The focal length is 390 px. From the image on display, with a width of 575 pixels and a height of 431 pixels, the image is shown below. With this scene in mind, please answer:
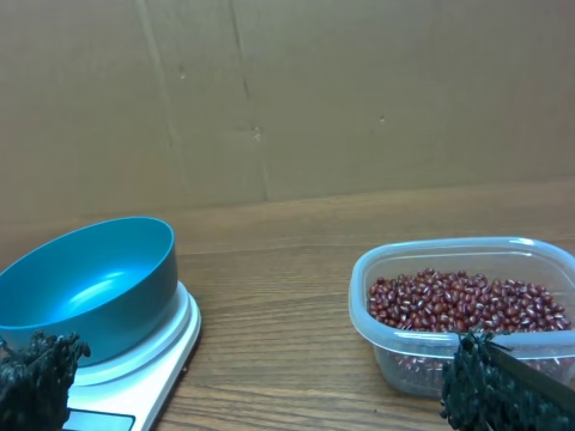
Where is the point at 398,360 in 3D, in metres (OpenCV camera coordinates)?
(0.072, 0.096, 0.259)

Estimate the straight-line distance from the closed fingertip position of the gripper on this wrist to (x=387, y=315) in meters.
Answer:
0.22

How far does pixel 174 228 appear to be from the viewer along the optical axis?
0.61 metres

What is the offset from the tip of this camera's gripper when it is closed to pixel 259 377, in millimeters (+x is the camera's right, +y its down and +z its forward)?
(-18, 101, 228)

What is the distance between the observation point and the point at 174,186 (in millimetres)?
671

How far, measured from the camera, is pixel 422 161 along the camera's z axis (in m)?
0.59

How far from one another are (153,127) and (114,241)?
11.05 inches

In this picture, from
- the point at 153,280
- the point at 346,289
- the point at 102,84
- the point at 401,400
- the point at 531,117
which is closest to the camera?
the point at 401,400

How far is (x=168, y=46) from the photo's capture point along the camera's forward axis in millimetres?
569

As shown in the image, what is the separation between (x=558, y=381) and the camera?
246mm

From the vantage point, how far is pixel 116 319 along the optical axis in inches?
11.33

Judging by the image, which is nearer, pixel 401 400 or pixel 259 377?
pixel 401 400

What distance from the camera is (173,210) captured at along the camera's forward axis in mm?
685

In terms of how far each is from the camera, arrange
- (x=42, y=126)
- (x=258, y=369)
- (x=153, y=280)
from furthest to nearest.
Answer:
(x=42, y=126), (x=258, y=369), (x=153, y=280)

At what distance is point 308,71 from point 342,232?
0.24 m

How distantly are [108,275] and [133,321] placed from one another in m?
0.13

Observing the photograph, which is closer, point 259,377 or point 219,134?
point 259,377

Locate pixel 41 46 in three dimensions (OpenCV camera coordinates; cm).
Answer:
(-39.4, -27.2, 59.5)

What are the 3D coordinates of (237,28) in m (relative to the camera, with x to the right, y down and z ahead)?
(-0.071, -0.267, 0.547)

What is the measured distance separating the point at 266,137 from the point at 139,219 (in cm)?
27.4

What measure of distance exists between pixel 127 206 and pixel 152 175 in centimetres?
8.8

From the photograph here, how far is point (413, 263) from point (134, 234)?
27.9 cm

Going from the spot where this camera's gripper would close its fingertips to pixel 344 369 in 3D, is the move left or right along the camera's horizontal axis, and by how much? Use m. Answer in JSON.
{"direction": "right", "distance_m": 0.051}

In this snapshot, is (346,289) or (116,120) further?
(116,120)

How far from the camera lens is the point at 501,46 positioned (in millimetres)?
514

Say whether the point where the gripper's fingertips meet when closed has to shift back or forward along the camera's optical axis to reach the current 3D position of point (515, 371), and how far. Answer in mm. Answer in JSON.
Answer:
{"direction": "back", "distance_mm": 18}

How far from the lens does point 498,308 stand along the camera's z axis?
0.955 feet
